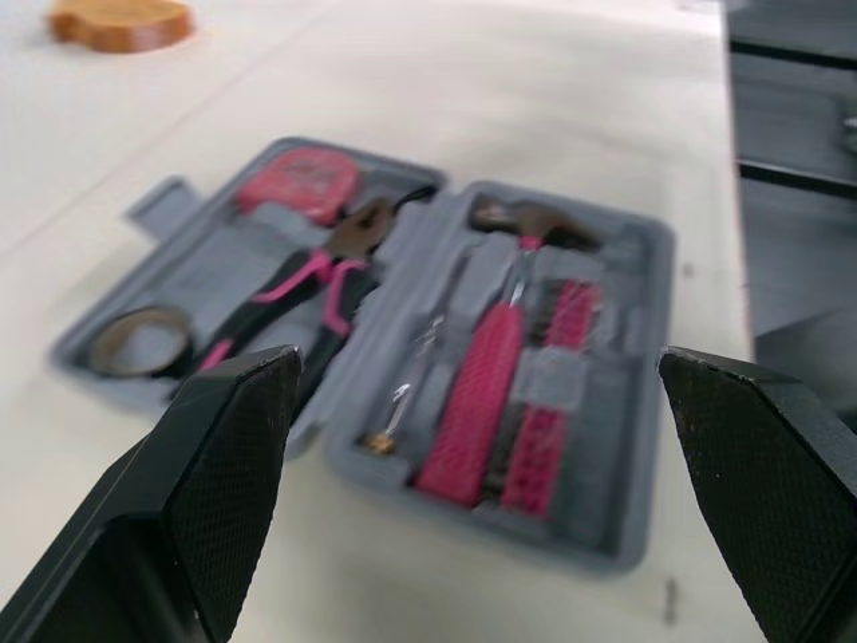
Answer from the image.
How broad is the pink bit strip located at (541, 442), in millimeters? 17 mm
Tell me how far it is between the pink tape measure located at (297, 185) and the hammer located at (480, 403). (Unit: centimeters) 17.1 cm
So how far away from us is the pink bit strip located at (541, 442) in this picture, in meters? 0.200 m
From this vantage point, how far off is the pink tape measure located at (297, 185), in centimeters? 30.1 cm
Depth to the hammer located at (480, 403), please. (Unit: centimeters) 21.1 cm
